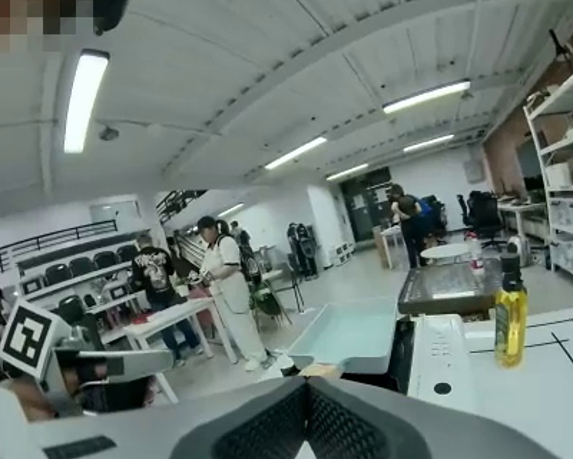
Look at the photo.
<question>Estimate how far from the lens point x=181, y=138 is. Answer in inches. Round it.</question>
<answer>About 120 in</answer>
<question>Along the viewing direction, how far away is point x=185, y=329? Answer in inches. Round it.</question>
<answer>About 102 in</answer>
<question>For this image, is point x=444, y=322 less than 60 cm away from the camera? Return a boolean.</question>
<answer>True</answer>
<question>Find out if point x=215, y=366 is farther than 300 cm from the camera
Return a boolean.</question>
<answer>False</answer>
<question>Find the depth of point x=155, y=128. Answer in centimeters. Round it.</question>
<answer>About 218 cm</answer>
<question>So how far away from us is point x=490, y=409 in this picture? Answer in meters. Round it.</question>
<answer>About 0.16 m</answer>
